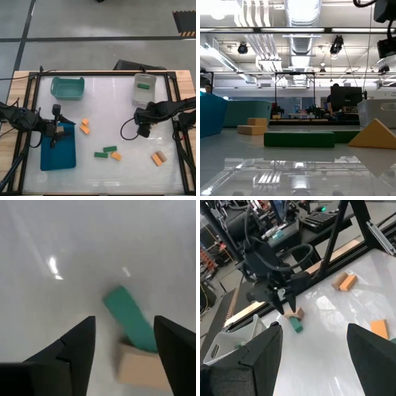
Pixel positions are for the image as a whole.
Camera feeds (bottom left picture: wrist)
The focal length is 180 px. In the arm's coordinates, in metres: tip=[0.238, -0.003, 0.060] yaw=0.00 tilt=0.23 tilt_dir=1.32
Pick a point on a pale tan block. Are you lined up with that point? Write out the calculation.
Pale tan block: at (142, 366)
Spot straight below the gripper: (120, 306)
Gap right in the picture ≈ 0.019 m
Gap up in the picture ≈ -0.053 m
Picture right, in the arm's axes = (cos(yaw), sin(yaw)) = (cos(0.00), sin(0.00)) = (1.000, 0.000)
Picture up, in the arm's axes = (-sin(yaw), cos(yaw)) = (0.000, 1.000)
Move = gap right · picture right + gap up · picture up = 0.019 · (1.000, 0.000) + (-0.053) · (0.000, 1.000) = (0.019, -0.053) m
Target = tip + move = (0.238, -0.003) + (0.019, -0.053) = (0.257, -0.056) m
Length of the move = √(0.019² + (-0.053)²) = 0.056 m
Lined up (within 0.02 m)? 0.056 ≥ 0.02, so no
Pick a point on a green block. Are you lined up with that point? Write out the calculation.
Green block: at (129, 325)
Spot straight below the gripper: (120, 306)
Gap right in the picture ≈ 0.008 m
Gap up in the picture ≈ -0.017 m
Picture right, in the arm's axes = (cos(yaw), sin(yaw)) = (cos(0.00), sin(0.00)) = (1.000, 0.000)
Picture up, in the arm's axes = (-sin(yaw), cos(yaw)) = (0.000, 1.000)
Move = gap right · picture right + gap up · picture up = 0.008 · (1.000, 0.000) + (-0.017) · (0.000, 1.000) = (0.008, -0.017) m
Target = tip + move = (0.238, -0.003) + (0.008, -0.017) = (0.246, -0.020) m
Length of the move = √(0.008² + (-0.017)²) = 0.019 m
Lined up (within 0.02 m)? 0.019 < 0.02, so yes
